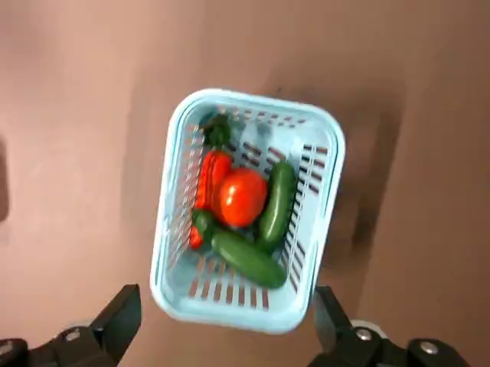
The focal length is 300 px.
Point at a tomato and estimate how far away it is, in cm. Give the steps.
Location: (243, 196)
Edge pixels: (231, 227), (251, 168)
Size in the image = √((251 − 231)² + (227 − 168)²) = 62 px
Physical size ≈ 9.1 cm
Distance from the camera = focal length × physical size ÷ size in the image = 300 × 9.1 ÷ 62 = 44.0 cm
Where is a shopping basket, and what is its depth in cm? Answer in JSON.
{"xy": [178, 164], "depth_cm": 34.5}
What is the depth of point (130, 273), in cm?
51.9
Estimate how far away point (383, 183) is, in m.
0.49
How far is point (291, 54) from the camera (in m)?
0.46
